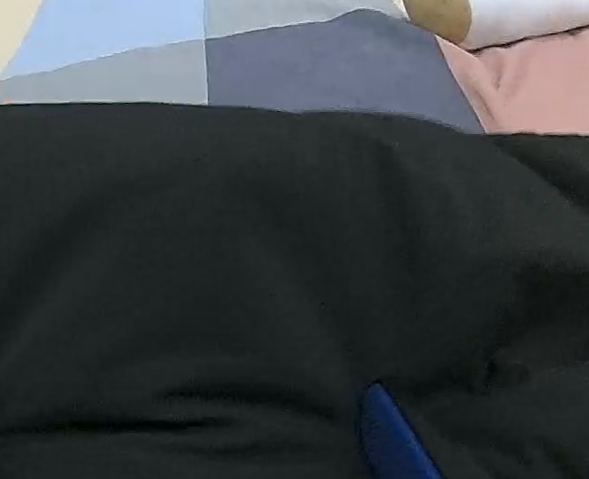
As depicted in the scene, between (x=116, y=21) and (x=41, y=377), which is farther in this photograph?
(x=116, y=21)

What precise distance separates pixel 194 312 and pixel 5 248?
4.6 centimetres

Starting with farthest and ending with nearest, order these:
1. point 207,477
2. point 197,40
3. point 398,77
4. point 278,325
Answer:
point 197,40, point 398,77, point 278,325, point 207,477

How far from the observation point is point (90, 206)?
12.2cm

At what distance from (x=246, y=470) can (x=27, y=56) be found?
416mm

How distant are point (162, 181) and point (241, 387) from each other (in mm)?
50

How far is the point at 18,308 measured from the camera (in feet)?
0.367

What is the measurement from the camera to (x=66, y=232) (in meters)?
0.120

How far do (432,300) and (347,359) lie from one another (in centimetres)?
2.5

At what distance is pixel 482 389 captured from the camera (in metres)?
0.130

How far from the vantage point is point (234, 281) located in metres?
0.121

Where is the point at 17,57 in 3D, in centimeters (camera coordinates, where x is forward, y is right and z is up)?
(40.6, -22.2, 15.2)

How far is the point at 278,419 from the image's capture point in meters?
0.111

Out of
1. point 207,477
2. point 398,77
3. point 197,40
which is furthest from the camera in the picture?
point 197,40

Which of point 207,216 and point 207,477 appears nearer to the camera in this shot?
point 207,477

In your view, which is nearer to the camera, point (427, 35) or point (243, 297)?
point (243, 297)

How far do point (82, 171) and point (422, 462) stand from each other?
9.8 centimetres

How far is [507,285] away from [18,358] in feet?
0.374

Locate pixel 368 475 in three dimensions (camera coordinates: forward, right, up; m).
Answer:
(0.104, 0.016, -0.046)

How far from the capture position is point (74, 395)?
105 millimetres

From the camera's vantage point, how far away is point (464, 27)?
36.7cm

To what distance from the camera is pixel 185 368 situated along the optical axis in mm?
111

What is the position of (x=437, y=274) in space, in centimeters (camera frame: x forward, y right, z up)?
(13.1, 3.4, -0.8)
